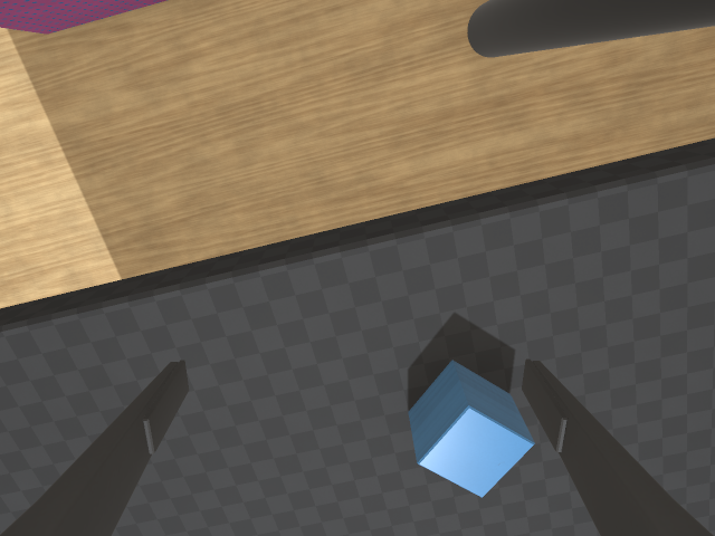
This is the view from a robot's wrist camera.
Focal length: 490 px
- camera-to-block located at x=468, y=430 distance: 0.185m
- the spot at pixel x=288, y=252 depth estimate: 0.202m
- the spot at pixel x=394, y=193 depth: 0.954m
